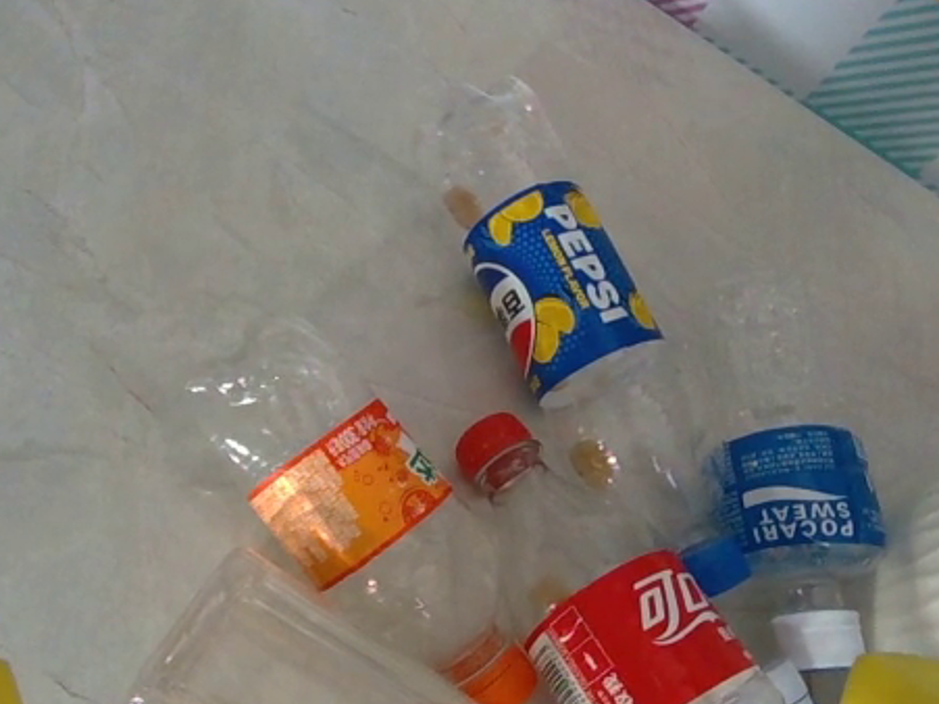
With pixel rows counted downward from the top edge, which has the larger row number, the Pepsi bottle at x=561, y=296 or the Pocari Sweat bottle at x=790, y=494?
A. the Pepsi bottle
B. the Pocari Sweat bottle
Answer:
B.
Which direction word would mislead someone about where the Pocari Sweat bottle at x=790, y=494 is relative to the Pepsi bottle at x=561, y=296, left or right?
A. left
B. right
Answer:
A.
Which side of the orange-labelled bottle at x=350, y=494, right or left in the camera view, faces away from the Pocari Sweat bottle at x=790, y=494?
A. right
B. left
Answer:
B.
